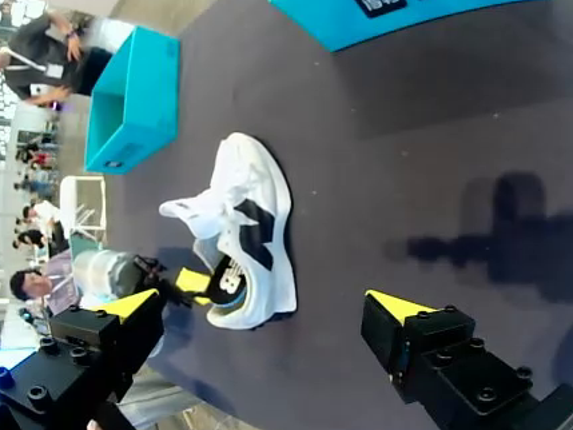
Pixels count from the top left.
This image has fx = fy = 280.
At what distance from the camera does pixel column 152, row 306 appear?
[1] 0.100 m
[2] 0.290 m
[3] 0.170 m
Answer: [1] 0.100 m
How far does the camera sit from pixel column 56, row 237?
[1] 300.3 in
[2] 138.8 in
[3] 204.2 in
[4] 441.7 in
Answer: [2] 138.8 in
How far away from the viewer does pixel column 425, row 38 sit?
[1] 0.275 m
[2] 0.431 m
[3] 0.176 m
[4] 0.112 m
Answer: [1] 0.275 m
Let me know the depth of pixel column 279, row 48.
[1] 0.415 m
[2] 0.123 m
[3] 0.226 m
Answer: [1] 0.415 m
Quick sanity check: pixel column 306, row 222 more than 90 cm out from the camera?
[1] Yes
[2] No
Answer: [2] No
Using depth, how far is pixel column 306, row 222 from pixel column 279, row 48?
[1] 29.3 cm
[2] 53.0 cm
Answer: [1] 29.3 cm
